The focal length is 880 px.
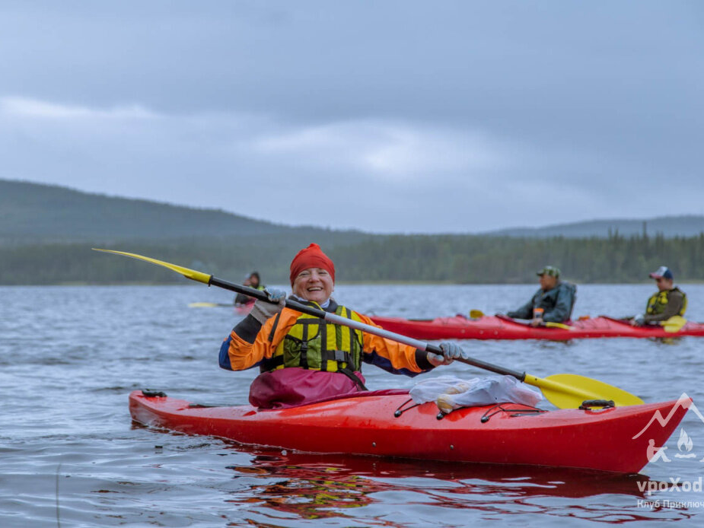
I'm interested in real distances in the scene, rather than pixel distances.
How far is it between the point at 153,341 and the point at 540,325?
8250 millimetres

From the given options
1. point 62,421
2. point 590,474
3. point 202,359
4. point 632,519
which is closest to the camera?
point 632,519

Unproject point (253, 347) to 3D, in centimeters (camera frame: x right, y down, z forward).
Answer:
(-71, 60, 633)

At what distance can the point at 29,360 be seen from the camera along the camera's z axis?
14.3 metres

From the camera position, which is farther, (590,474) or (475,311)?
(475,311)

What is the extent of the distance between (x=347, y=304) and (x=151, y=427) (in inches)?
1578

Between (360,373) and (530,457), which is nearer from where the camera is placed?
(530,457)

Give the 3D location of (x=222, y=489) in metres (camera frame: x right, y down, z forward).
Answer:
(-0.80, 1.39, 5.46)

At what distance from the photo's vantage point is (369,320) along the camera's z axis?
684 cm

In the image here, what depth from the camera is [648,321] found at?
668 inches

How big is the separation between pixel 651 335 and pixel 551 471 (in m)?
11.8

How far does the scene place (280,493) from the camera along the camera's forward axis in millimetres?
5324

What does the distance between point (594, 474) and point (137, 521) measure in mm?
2807

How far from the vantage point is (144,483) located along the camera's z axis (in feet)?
18.5

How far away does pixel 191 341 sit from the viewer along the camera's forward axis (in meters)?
19.1

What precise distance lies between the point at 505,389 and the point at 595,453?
0.78 metres

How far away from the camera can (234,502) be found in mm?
5119

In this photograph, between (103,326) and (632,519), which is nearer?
(632,519)

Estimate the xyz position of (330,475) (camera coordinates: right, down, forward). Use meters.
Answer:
(-0.14, 1.38, 5.75)

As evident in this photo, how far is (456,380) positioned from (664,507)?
1683 millimetres

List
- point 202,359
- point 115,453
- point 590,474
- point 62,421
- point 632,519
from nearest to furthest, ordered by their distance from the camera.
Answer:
point 632,519 → point 590,474 → point 115,453 → point 62,421 → point 202,359

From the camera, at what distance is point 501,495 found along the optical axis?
521 centimetres

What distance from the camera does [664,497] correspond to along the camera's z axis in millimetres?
5166
